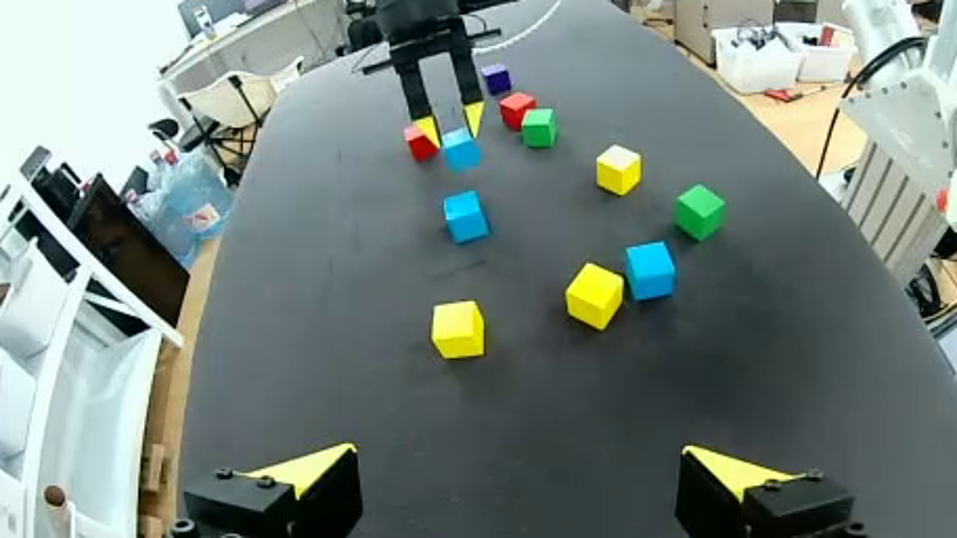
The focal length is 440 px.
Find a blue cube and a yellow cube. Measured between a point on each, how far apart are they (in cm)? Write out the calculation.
Blue cube: pixel (652, 273), depth: about 30.5 cm
Yellow cube: pixel (595, 287), depth: about 30.6 cm
Gap in the image plane: about 4.3 cm
Depth gap = 30.6 - 30.5 = 0.1 cm
Straight-line distance = sqrt(gap in the image plane^2 + depth gap^2) = sqrt(4.3^2 + 0.1^2) = 4.3 cm
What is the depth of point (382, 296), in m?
0.378
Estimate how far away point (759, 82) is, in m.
1.632
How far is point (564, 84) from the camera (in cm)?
53.2
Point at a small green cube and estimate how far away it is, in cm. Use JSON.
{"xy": [541, 124], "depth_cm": 43.5}
